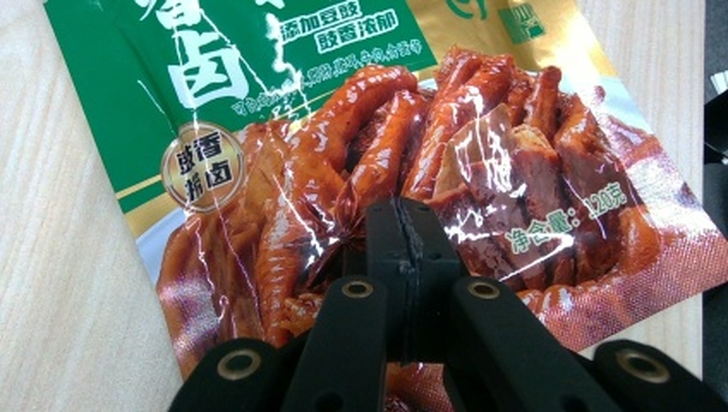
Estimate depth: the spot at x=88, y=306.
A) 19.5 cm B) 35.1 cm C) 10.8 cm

C

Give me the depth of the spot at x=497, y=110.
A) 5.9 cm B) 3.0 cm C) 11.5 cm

C

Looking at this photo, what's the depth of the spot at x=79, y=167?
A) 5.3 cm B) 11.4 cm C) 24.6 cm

B

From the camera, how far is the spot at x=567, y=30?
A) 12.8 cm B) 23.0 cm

A

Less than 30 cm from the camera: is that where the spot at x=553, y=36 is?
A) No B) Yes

B

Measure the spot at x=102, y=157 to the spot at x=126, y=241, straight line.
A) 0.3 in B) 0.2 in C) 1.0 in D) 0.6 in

C

